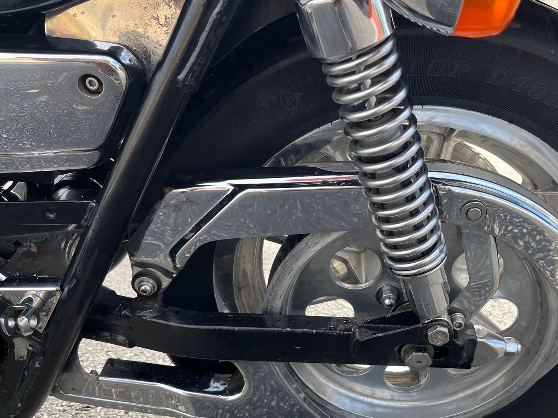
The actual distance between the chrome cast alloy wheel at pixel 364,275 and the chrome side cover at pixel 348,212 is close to 21.9 centimeters.
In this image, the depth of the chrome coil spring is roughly 74.3 centimeters.
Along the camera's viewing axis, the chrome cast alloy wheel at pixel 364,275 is 103.5 centimeters out.
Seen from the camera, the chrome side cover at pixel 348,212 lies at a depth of 82.9 centimeters.
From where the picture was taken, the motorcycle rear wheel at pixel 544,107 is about 84.9 centimeters away.
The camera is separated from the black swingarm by 87.4 centimeters.
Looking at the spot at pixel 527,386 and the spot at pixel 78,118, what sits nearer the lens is the spot at pixel 78,118.
